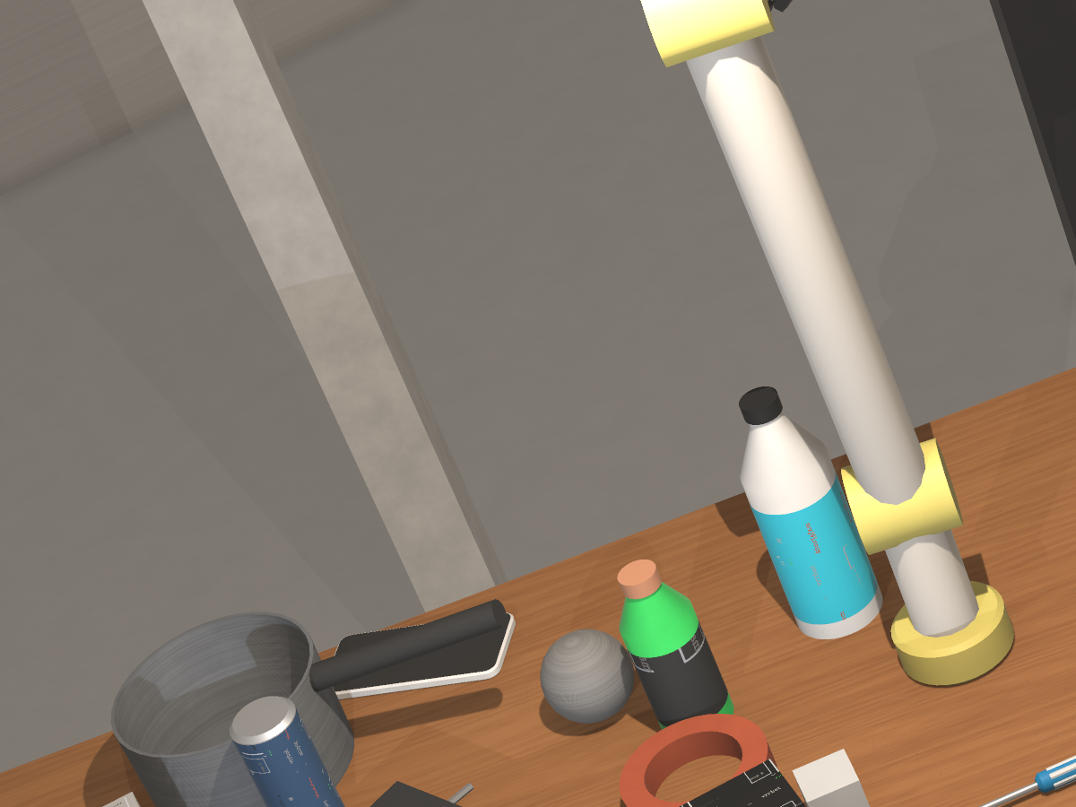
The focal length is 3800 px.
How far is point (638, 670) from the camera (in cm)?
282.8
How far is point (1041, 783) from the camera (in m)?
2.658
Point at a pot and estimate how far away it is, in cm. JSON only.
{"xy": [242, 671], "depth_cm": 305.6}
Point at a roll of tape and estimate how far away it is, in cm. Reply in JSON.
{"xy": [688, 749], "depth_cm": 282.7}
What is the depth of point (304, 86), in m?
6.094
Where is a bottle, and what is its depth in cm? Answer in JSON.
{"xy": [669, 648], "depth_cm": 280.2}
